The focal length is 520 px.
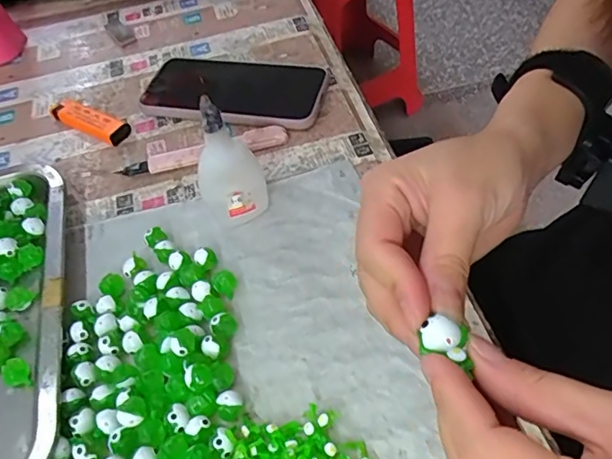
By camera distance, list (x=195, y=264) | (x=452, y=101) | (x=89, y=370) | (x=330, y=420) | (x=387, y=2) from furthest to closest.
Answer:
1. (x=387, y=2)
2. (x=452, y=101)
3. (x=195, y=264)
4. (x=89, y=370)
5. (x=330, y=420)

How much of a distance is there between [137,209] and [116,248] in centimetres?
3.8

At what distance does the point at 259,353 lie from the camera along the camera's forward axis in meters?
0.317

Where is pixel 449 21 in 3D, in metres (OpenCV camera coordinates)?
(0.551, -0.798, 1.999)

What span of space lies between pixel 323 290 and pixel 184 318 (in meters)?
0.089

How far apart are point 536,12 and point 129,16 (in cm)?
189.1

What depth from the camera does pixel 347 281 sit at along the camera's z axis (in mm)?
340

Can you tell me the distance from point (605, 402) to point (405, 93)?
1.539 metres

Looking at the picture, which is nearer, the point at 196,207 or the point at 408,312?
the point at 408,312

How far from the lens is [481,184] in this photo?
0.213 metres

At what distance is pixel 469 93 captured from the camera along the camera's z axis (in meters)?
1.674

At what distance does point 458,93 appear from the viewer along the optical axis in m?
1.685

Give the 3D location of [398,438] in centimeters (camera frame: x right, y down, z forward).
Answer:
(4.9, 11.0, 27.6)

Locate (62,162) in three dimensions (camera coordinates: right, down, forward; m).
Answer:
(-0.208, -0.057, 0.451)

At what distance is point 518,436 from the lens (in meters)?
0.150

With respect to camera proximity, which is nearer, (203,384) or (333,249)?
(203,384)

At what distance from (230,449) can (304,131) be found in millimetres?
258

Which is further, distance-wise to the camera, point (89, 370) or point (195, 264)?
point (195, 264)

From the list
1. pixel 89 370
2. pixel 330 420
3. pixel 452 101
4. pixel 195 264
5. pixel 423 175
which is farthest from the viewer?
pixel 452 101

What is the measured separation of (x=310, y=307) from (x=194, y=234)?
0.109 meters

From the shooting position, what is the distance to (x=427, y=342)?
0.617ft

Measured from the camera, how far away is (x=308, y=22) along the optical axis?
1.799 feet

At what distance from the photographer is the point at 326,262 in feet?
1.157
